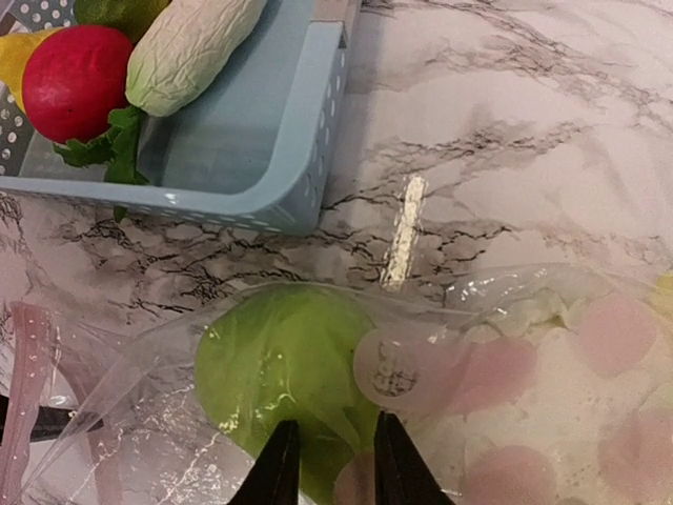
Which side of the red fruit @ <76, 71> would I tap, right or left as seen in the image, to move it farther from the white ridged vegetable @ <187, 44>?
Right
After turning this image a quarter turn counterclockwise, is the red fruit @ <76, 71> above or below the green fruit @ <274, 360>?
Below
Because of the white ridged vegetable @ <187, 44>, which side of the frame is the safe lane, left or right?
Right
